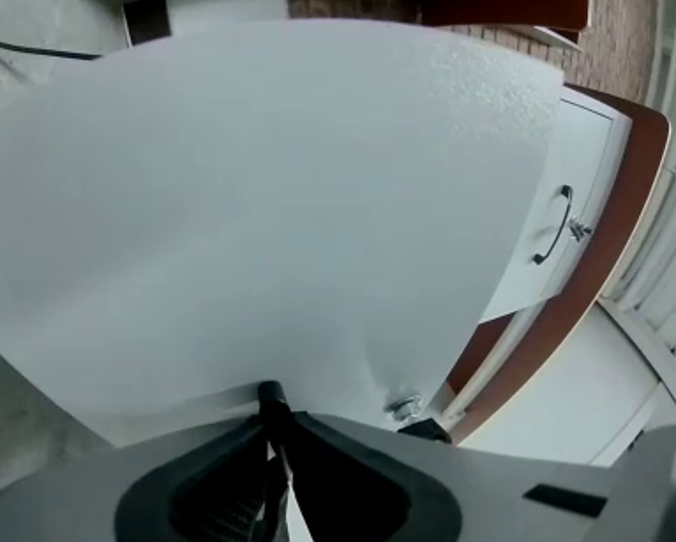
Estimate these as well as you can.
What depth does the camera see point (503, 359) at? 0.609 metres
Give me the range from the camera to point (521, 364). 0.573 metres
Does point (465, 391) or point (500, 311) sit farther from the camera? point (465, 391)
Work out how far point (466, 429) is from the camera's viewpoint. 0.768 metres
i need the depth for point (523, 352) 0.570 metres
